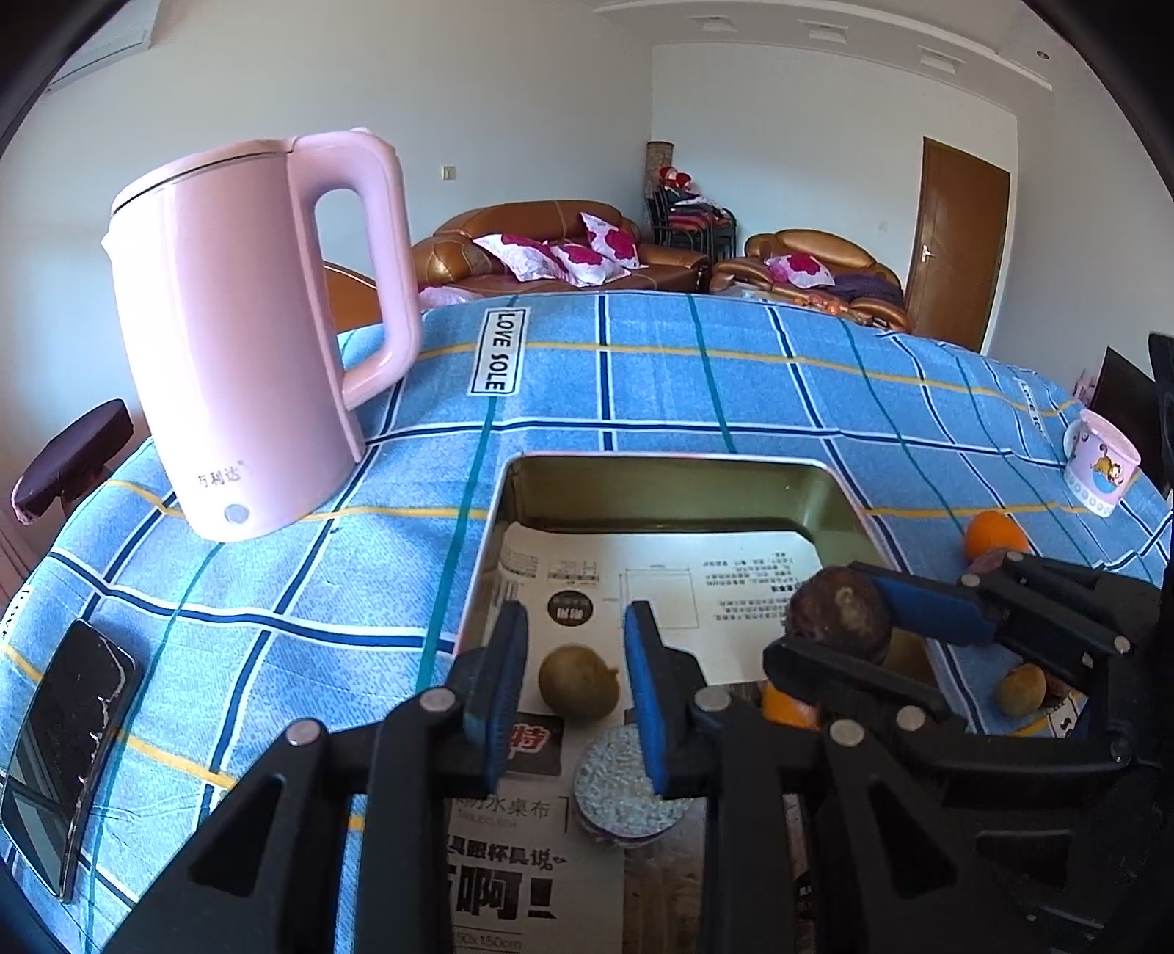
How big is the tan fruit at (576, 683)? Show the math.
Actual size ≈ 2.6 cm
Edges: (538, 683), (618, 683)
Size in the image = 618 − 538 = 80 px
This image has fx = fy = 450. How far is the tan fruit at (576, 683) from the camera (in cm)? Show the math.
Distance = focal length × actual size ÷ size in the image = 450 × 2.6 ÷ 80 = 14.6 cm
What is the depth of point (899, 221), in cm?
250.0
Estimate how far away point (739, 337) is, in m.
0.331
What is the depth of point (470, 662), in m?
0.093
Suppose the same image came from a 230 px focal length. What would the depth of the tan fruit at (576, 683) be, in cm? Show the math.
Distance = focal length × actual size ÷ size in the image = 230 × 2.6 ÷ 80 = 7.5 cm
